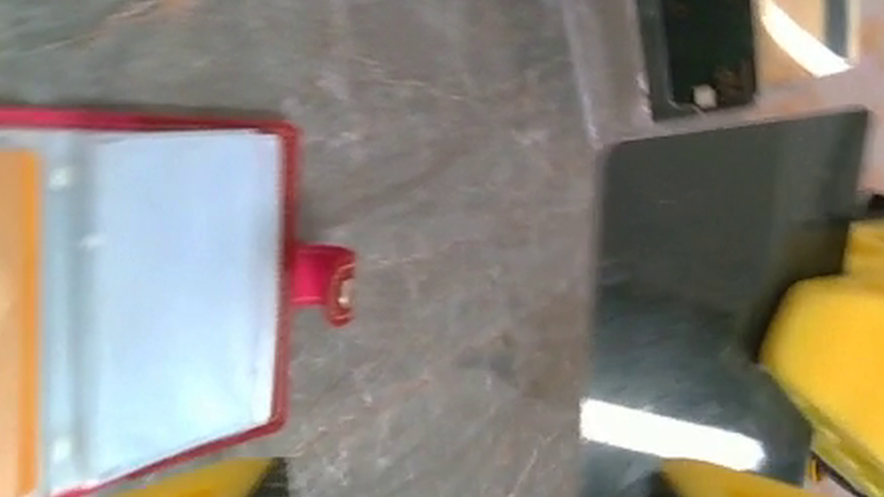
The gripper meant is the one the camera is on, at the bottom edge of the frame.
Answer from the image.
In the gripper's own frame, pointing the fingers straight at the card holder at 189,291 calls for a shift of 8 centimetres left and 5 centimetres down.
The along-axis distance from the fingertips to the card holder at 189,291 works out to 12 centimetres.
